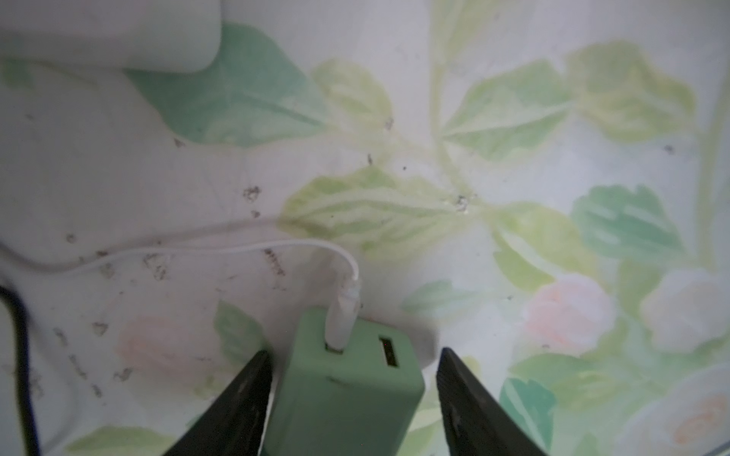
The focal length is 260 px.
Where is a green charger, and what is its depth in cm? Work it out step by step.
Position in the image: (348, 387)
Endpoints: (281, 378), (413, 414)
Apparent size = √((413 − 281)² + (414 − 378)²) = 137 px
Real size ≈ 3.9 cm
Depth = focal length × real size / apparent size = 260 × 3.9 / 137 = 7.4 cm
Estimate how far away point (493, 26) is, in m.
0.068
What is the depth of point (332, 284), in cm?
8.7
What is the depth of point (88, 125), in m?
0.069
